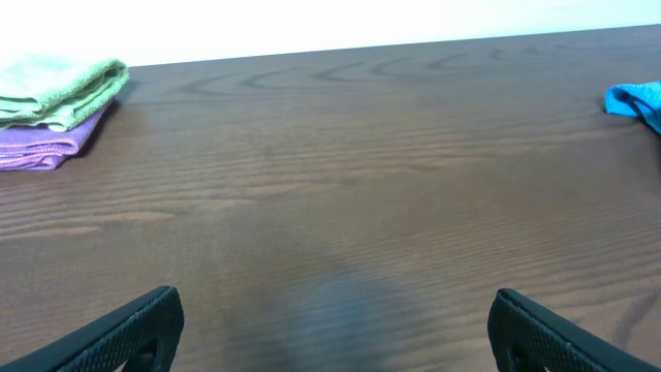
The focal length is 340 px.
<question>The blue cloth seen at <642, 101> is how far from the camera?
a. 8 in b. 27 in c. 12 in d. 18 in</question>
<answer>d.</answer>
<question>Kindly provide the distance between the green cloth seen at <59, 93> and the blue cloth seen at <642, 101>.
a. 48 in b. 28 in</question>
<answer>b.</answer>
